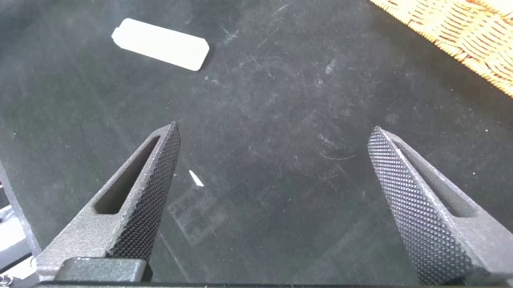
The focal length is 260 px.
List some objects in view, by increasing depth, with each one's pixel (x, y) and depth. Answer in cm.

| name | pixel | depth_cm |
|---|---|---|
| wicker basket | [478, 34] | 21.7 |
| small white scrap | [179, 49] | 31.5 |

